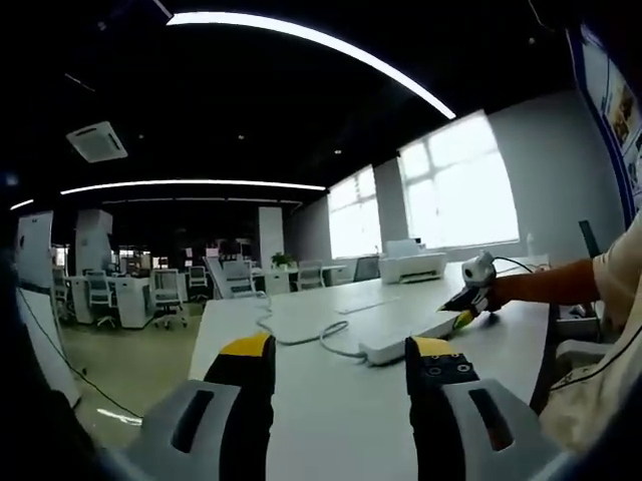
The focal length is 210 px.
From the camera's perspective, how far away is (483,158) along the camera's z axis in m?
2.104

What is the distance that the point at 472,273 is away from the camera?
41.0 cm

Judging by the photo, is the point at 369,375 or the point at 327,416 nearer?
the point at 327,416

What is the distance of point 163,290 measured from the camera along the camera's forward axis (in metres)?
2.287

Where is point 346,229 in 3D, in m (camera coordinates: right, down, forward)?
(0.231, -0.236, 4.659)

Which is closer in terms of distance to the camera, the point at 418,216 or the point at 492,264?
the point at 492,264

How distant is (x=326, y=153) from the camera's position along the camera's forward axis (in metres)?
3.433

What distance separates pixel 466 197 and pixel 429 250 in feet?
3.086

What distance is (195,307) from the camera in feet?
12.696

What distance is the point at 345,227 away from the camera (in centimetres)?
468.6

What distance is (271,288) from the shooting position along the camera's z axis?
3.049 m

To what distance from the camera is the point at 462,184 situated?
2399 millimetres

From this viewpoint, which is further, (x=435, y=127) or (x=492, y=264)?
(x=435, y=127)

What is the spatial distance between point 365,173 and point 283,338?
13.279 feet

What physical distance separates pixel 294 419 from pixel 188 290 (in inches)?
217.84

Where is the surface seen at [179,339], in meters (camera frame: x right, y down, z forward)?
(-2.069, 1.300, 1.969)

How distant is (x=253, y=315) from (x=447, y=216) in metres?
2.766
